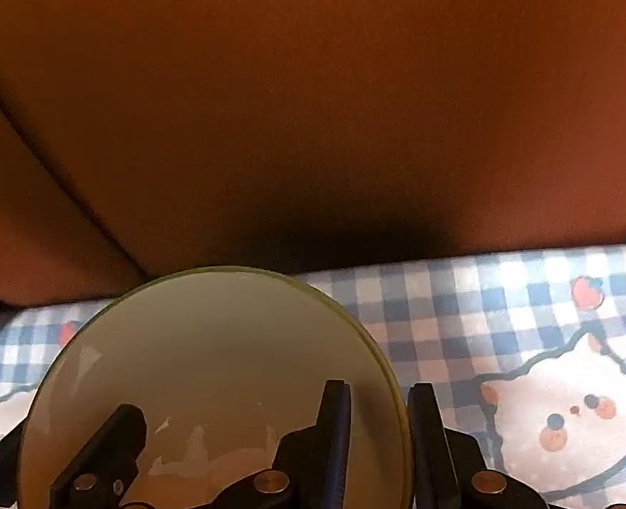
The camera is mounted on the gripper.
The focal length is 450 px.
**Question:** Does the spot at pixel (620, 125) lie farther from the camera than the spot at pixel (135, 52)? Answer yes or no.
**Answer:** yes

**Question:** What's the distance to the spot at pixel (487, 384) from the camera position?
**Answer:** 21.1 cm

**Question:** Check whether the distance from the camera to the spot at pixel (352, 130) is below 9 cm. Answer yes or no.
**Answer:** no

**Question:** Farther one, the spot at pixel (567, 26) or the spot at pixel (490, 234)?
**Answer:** the spot at pixel (490, 234)

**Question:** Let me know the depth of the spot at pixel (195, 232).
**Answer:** 24.3 cm

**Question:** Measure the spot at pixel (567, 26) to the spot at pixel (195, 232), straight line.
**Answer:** 21.0 cm

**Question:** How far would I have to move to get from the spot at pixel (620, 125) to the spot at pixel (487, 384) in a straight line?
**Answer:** 15.4 cm

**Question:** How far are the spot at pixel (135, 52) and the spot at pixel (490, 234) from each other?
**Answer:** 21.4 cm

